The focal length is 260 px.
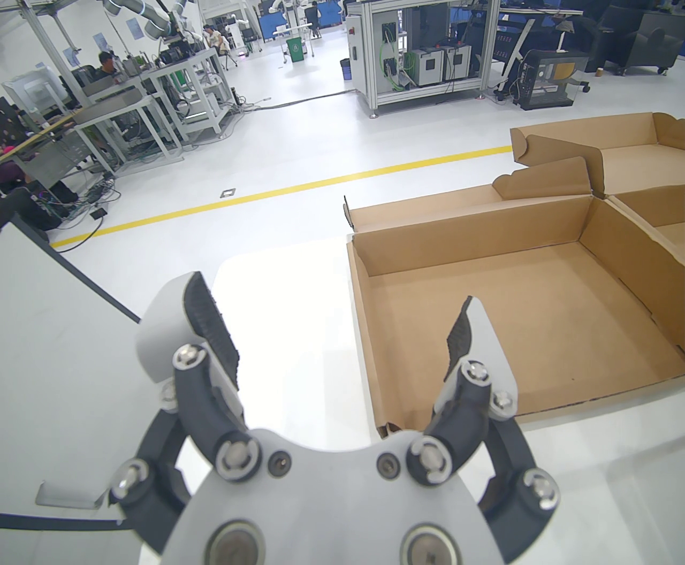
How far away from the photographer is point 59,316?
391mm

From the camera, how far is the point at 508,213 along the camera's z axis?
0.313 m

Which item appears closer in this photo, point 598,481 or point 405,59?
point 598,481

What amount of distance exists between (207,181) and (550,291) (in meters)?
2.785

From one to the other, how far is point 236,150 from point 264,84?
99.96 inches

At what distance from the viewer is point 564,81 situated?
2119 mm

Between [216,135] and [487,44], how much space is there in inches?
122.29

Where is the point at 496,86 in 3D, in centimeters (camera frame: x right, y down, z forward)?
(175.2, -215.6, 261.0)

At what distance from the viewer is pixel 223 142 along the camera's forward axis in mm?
3035

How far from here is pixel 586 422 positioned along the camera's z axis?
0.210m

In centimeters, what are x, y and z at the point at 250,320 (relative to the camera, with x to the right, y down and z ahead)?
(-11.7, 4.8, 35.6)

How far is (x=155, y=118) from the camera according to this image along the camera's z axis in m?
2.812

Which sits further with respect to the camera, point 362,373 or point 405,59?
point 405,59

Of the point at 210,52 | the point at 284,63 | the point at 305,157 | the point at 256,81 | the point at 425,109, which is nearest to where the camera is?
the point at 305,157

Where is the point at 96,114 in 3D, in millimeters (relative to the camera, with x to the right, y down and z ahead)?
(-2642, -1897, 2595)

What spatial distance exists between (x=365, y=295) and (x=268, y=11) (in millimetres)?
7909

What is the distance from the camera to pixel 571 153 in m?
0.333

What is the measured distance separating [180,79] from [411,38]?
2.731m

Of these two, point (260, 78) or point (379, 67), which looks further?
point (260, 78)

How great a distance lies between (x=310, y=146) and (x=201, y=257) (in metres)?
1.560

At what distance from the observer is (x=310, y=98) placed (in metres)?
3.488

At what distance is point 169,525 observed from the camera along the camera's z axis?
5.4cm

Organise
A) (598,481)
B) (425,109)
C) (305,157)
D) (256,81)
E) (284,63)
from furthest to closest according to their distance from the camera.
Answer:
1. (284,63)
2. (256,81)
3. (425,109)
4. (305,157)
5. (598,481)
